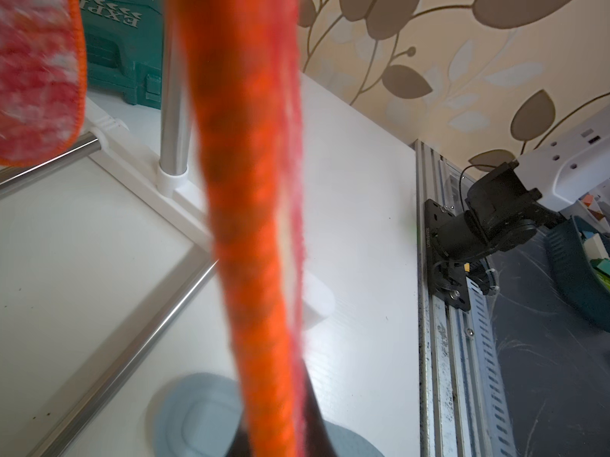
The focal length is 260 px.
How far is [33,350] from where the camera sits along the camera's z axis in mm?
162

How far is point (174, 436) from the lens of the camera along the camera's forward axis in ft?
0.582

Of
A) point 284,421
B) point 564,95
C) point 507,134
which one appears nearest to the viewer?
point 284,421

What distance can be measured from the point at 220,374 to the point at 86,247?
15.6 centimetres

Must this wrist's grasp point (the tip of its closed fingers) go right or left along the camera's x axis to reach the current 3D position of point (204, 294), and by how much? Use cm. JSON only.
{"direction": "left", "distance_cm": 8.8}

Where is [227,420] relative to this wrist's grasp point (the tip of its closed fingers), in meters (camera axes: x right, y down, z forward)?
(-0.054, 0.093, 0.103)

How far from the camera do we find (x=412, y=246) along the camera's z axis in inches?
16.94

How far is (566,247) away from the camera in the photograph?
61.4cm

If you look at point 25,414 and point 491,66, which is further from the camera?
point 491,66

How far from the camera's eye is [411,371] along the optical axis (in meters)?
0.309

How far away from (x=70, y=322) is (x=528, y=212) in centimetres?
48.1

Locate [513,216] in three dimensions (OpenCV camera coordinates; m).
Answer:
(0.256, -0.013, 0.340)

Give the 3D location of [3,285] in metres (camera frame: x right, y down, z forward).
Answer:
(-0.223, 0.040, 0.169)

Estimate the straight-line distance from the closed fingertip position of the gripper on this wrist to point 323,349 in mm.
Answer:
188

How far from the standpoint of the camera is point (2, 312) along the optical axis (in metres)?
0.162

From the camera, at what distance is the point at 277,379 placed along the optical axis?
7.6 centimetres

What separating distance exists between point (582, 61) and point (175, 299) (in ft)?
2.500

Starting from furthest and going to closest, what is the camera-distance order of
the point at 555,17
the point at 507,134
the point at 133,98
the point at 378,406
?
1. the point at 507,134
2. the point at 555,17
3. the point at 133,98
4. the point at 378,406

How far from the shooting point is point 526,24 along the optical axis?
0.491 meters

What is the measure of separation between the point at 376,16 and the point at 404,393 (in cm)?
61.8

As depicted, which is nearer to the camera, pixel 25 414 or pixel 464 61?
pixel 25 414

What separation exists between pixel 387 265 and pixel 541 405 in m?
0.270

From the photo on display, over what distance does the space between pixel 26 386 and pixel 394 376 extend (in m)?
0.320

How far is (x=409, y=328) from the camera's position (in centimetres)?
34.0

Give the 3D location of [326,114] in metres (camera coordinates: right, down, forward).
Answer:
(0.042, -0.214, 0.515)

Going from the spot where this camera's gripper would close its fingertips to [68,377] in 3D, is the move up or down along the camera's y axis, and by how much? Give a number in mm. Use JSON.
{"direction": "down", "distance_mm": 48}

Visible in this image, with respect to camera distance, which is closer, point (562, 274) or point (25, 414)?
point (25, 414)
